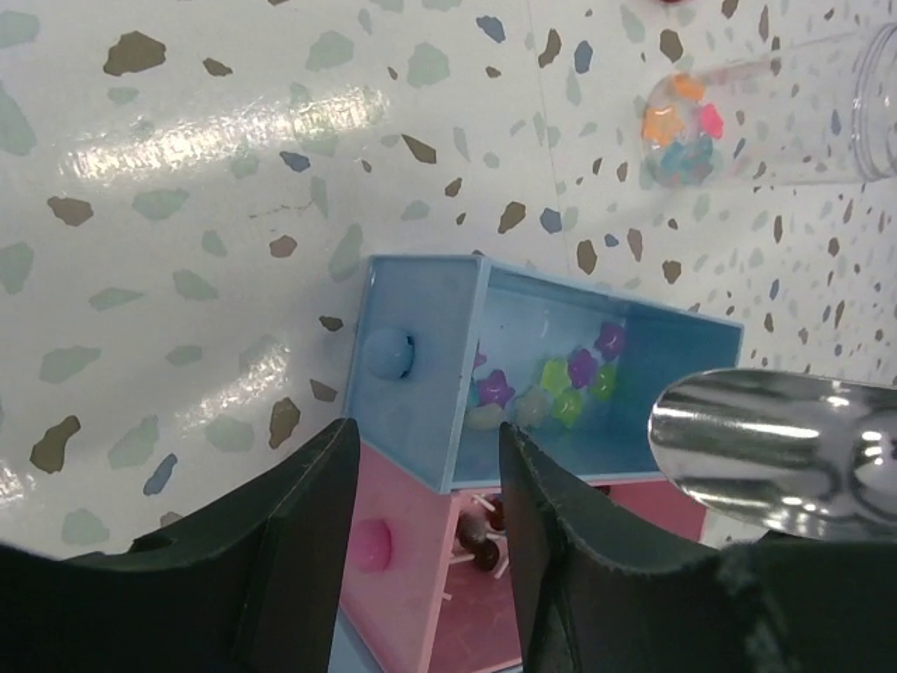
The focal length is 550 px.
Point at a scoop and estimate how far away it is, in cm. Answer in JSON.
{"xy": [771, 449], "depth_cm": 20.2}
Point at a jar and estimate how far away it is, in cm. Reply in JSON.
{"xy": [729, 119], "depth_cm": 26.6}
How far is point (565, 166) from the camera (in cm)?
27.5
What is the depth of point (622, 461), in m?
0.247
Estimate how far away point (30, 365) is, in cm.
16.7
